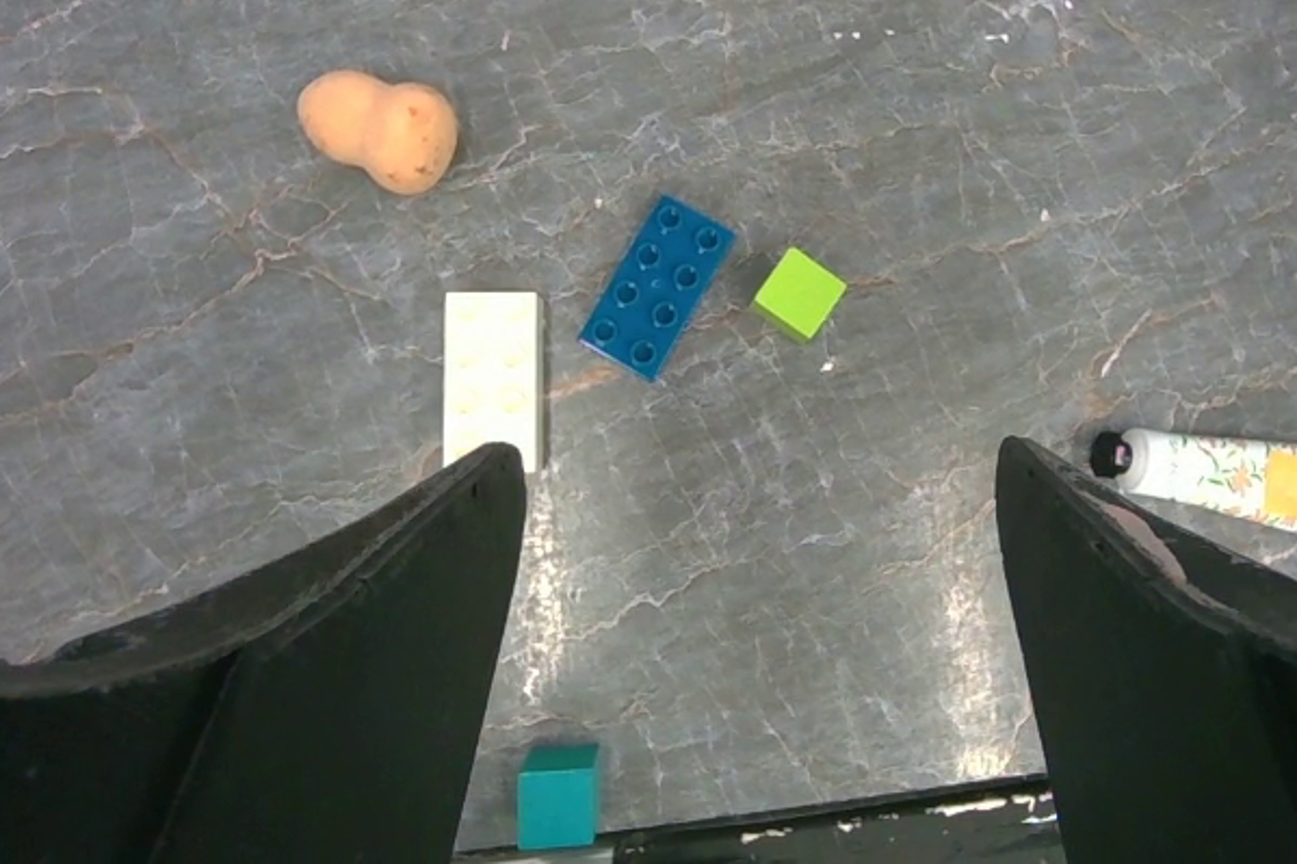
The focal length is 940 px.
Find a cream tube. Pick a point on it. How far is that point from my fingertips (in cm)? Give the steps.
Where the fingertips would meet: pixel (755, 464), depth ≈ 14.9 cm
Cream tube: pixel (1285, 486), depth ≈ 35.8 cm
Ahead = object depth − fingertip depth = 35.8 − 14.9 = 20.9 cm
Right of the fingertips ≈ 20.1 cm
Down from the fingertips ≈ 3.5 cm
Distance = √(ahead² + right² + down²) = √(20.9² + 20.1² + 3.5²) = 29.2 cm
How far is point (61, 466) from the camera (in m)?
0.328
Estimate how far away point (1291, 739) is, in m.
0.066
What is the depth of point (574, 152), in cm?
35.5
